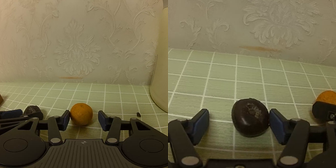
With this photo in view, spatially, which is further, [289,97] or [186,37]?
[186,37]

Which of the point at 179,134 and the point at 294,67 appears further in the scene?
the point at 294,67

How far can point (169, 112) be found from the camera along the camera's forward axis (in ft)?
0.542

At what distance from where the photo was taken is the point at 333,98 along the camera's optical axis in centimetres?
18.3

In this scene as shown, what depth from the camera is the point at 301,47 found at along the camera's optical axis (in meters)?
0.316

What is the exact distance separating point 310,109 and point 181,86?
0.169 meters

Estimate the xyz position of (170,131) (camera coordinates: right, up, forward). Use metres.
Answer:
(-0.046, -0.028, 0.084)

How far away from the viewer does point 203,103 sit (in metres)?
0.187

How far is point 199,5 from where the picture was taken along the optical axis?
253 millimetres

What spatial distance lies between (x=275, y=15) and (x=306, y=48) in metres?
0.094

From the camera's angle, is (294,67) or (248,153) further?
(294,67)

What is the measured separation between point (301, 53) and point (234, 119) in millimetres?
226

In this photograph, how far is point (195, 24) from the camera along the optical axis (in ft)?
0.894

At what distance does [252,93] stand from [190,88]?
0.259ft

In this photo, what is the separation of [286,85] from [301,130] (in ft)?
0.494

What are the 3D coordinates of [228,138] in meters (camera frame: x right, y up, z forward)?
(-0.022, -0.053, 0.157)

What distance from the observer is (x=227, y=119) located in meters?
0.175

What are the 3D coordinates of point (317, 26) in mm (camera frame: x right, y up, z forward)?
(128, 107, 291)

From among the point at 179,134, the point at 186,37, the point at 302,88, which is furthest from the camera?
the point at 186,37

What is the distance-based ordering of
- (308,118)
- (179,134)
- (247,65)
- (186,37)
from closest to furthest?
(179,134) → (308,118) → (247,65) → (186,37)

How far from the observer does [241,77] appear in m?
0.237

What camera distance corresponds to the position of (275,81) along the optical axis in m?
0.244

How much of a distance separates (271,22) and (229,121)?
193 millimetres
